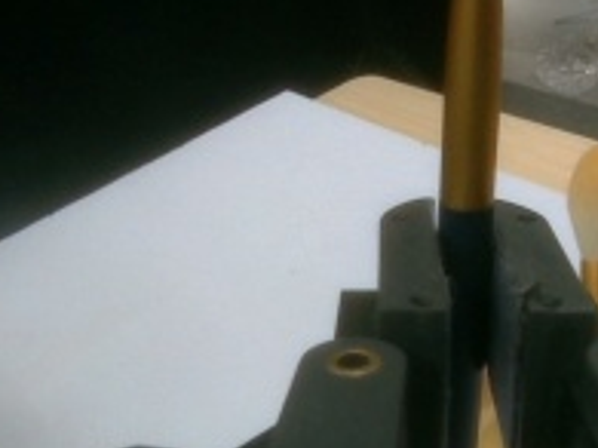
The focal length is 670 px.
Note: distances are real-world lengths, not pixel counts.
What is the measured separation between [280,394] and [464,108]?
294 mm

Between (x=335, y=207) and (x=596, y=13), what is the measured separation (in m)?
2.091

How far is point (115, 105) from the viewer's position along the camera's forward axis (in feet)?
3.154

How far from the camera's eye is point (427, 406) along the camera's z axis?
0.077 meters

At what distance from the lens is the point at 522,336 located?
74 millimetres

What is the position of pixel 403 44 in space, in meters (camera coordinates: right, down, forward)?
(0.222, -0.380, 1.386)

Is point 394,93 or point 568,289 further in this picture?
point 394,93

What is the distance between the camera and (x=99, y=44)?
930 mm

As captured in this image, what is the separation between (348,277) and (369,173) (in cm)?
11.8

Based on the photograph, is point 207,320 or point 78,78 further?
point 78,78

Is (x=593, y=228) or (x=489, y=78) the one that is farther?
(x=593, y=228)

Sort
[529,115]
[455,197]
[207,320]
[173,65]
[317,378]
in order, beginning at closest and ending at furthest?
[317,378] → [455,197] → [207,320] → [173,65] → [529,115]

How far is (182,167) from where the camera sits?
0.588m

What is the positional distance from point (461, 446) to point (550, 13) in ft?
8.144

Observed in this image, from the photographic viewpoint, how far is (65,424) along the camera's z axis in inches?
15.02

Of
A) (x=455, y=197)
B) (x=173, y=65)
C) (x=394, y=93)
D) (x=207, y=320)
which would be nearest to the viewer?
(x=455, y=197)

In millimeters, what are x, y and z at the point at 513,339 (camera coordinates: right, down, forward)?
(26, 14, 77)

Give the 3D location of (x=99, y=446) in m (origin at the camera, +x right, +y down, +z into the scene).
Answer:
(-0.101, 0.114, 0.363)

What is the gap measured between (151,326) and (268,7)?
0.809m

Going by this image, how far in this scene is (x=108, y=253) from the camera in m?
0.507

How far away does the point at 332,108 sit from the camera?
61.5cm

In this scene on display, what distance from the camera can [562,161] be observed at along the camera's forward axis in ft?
1.619
